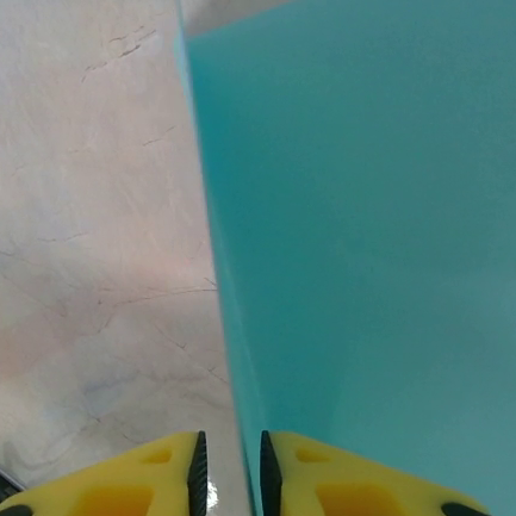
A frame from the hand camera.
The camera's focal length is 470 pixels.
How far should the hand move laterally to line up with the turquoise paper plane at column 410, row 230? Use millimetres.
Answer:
right: 42 millimetres
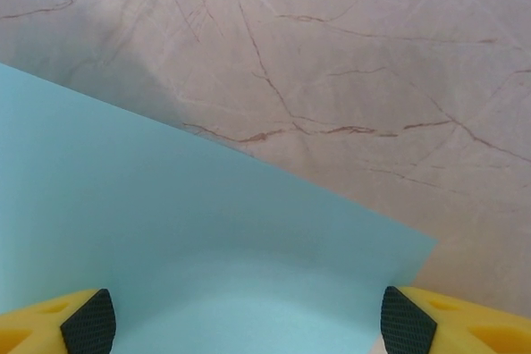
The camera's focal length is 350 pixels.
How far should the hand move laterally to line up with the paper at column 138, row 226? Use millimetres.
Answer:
left: 29 millimetres
